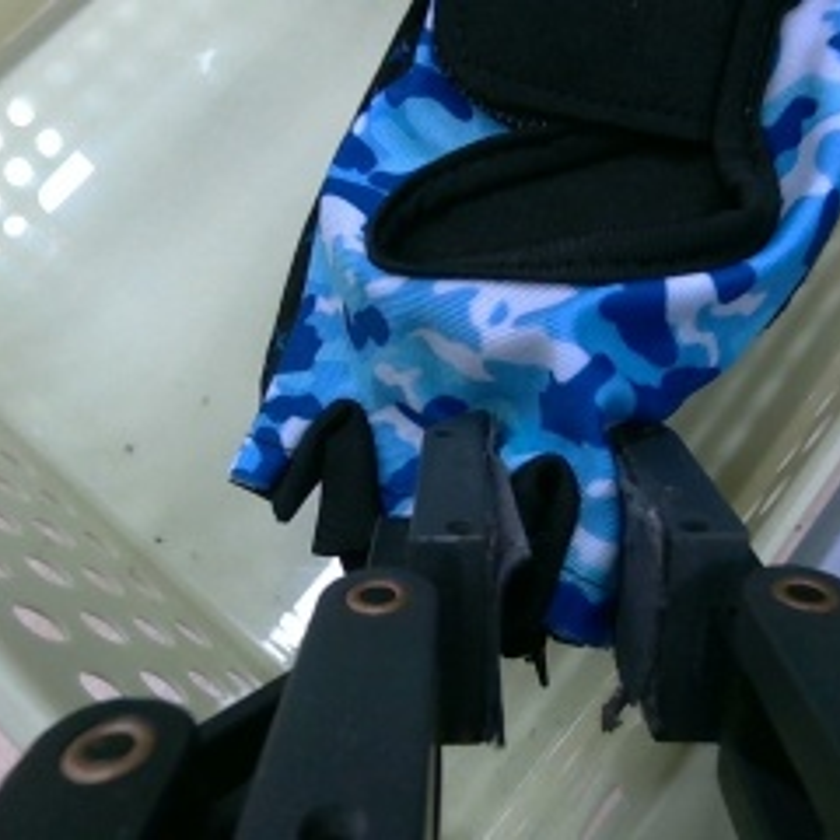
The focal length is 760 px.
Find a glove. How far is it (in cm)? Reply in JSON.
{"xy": [582, 197], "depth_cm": 9.2}
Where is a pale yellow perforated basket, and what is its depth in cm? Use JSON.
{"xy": [33, 166], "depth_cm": 22.7}
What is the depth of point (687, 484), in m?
0.084
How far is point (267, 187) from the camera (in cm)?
21.7
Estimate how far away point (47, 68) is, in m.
0.241
